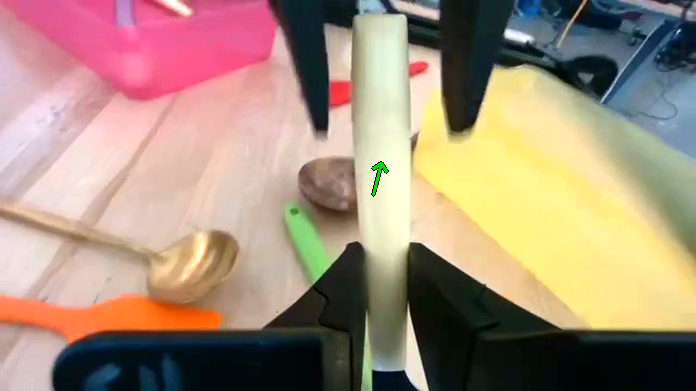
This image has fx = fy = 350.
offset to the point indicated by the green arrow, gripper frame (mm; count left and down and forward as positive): (1, -29, 5)
